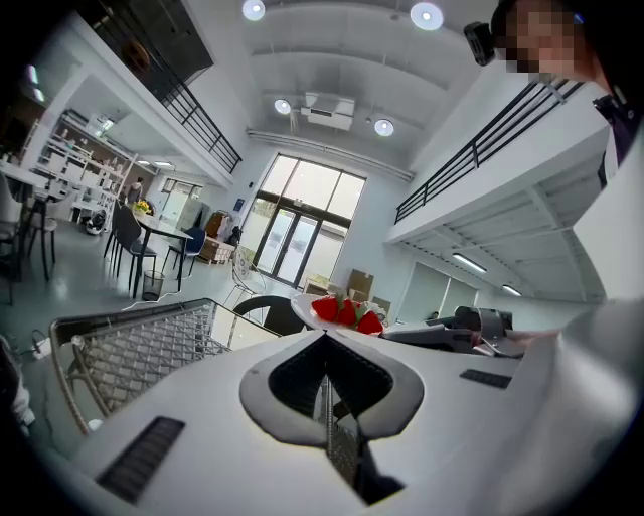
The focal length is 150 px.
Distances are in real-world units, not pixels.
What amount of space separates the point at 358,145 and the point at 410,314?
544.2cm

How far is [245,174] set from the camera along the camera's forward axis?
424.5cm

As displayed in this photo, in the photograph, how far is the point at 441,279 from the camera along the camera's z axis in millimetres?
4202

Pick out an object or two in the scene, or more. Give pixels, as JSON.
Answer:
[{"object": "table", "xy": [141, 343]}, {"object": "plate", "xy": [306, 305]}]

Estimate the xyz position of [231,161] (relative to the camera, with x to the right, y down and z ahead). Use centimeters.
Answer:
(-294.3, -305.4, 398.2)

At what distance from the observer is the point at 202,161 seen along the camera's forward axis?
2.908 m

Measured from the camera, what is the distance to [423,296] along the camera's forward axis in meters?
4.170

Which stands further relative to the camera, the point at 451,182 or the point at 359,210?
the point at 359,210

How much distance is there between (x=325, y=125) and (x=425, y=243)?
433.6 centimetres

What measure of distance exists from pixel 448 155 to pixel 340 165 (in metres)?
3.079

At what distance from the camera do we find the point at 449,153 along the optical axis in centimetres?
228.4

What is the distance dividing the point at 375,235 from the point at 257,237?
3576 millimetres

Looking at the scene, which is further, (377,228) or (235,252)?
(377,228)

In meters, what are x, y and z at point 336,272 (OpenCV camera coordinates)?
(0.355, 0.436, 4.210)

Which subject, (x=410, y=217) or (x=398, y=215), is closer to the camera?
(x=410, y=217)

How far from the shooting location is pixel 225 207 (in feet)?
13.577

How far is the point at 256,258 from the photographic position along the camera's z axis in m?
4.411

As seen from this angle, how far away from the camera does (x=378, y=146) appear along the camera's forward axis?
4.031 meters
